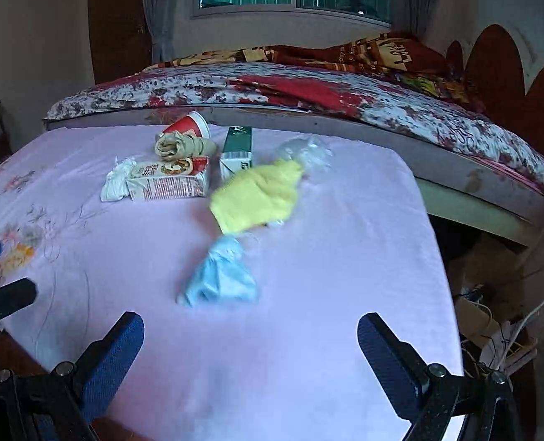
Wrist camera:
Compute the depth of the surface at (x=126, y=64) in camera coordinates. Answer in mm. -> 1759 millimeters
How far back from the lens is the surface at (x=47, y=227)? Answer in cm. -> 26.2 centimeters
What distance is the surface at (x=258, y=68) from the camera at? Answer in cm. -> 85.9 centimeters
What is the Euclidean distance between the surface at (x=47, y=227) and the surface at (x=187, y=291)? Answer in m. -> 0.267 meters
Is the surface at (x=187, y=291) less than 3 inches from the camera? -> nope
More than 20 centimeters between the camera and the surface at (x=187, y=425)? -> nope
